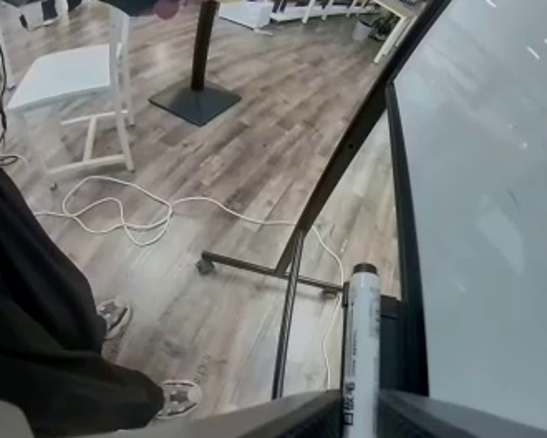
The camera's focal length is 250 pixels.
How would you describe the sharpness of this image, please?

Somewhat soft and slightly blurry.

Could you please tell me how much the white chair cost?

I'm sorry, but the chair's price can't be told from a photo.

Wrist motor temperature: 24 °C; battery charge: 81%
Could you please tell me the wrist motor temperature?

The wrist motor temperature is 24 °C.

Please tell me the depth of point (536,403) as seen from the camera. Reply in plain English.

It's 1.4 inches away.

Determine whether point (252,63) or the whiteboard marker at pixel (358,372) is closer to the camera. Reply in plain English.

Should be the whiteboard marker at pixel (358,372).

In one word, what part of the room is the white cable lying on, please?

Floor

